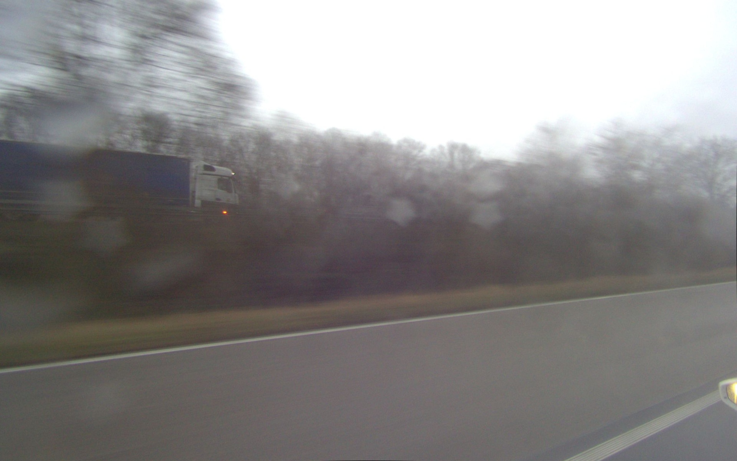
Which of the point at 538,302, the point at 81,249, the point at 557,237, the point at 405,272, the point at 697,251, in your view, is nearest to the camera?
the point at 538,302

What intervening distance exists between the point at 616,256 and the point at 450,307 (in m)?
15.0

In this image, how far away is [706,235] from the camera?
2414 cm

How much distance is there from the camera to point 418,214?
13.8m

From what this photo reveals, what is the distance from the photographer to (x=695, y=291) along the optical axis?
1025 centimetres

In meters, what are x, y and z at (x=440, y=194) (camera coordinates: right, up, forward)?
(2.50, 1.34, 13.73)

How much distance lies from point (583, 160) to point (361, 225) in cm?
1420

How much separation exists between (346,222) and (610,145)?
15.0m

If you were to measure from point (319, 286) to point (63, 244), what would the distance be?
238 inches

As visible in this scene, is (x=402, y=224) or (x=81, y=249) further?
(x=402, y=224)

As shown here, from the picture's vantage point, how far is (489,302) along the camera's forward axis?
7928 millimetres

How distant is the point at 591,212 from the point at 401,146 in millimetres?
11160

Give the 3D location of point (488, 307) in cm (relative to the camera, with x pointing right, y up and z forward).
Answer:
(233, -142, 754)

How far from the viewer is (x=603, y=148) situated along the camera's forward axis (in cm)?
1900

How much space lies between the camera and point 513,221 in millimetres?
14774

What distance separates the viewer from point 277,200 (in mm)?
10831

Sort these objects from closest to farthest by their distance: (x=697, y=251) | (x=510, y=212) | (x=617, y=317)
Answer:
1. (x=617, y=317)
2. (x=510, y=212)
3. (x=697, y=251)

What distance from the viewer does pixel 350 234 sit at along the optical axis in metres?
11.9

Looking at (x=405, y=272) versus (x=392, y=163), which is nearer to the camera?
(x=405, y=272)

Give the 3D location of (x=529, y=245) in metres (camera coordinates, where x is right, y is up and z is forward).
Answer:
(6.34, -0.47, 15.11)

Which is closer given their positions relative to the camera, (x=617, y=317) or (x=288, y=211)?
(x=617, y=317)

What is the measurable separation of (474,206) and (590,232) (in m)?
8.05

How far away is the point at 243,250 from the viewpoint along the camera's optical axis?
388 inches
